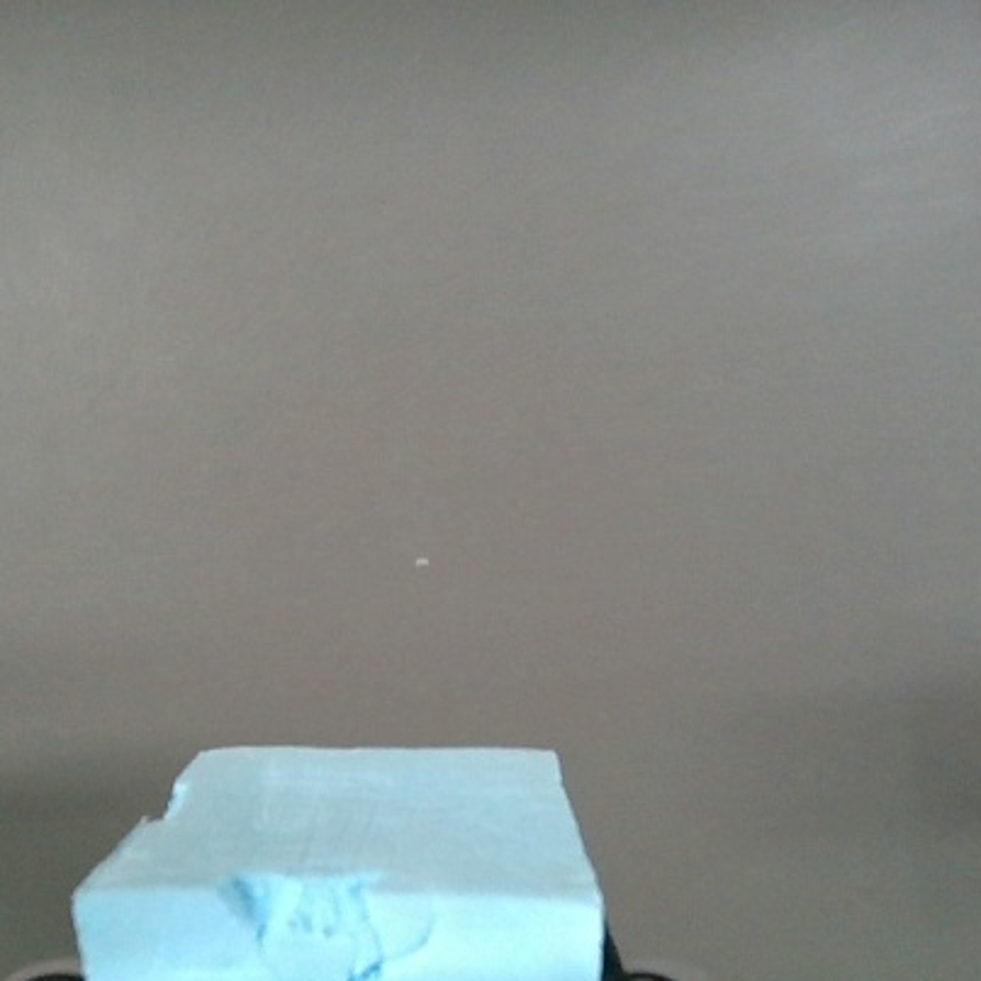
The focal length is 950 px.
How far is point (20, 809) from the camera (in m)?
0.512
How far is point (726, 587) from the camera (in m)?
0.472
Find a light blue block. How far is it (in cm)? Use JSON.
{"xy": [342, 955], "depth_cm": 11.7}
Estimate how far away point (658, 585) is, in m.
0.474
